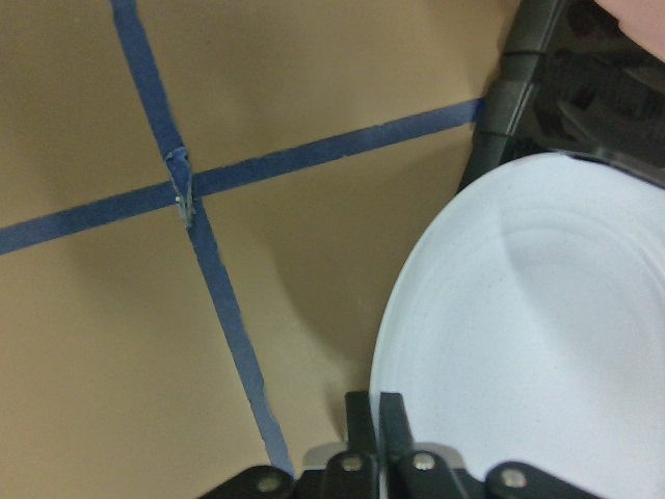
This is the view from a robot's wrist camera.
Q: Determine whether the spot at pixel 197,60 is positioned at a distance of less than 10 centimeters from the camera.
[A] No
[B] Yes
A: [A]
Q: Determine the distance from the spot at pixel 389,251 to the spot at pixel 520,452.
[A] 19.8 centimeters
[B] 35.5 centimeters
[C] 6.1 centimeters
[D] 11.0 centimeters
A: [D]
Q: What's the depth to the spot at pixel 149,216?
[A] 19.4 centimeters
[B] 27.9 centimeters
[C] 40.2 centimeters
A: [A]
